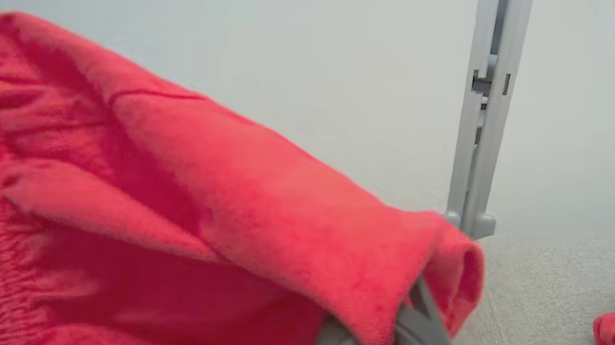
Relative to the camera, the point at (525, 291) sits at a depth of 36.2 cm.
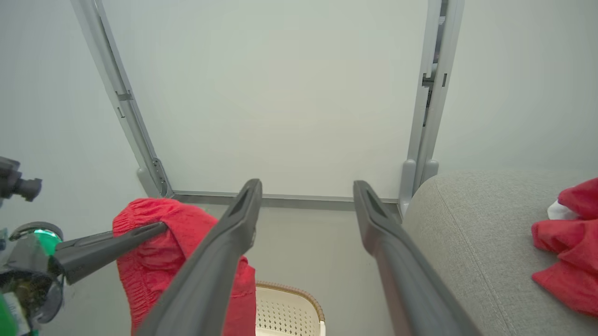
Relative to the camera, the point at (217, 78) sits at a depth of 71.0 cm.
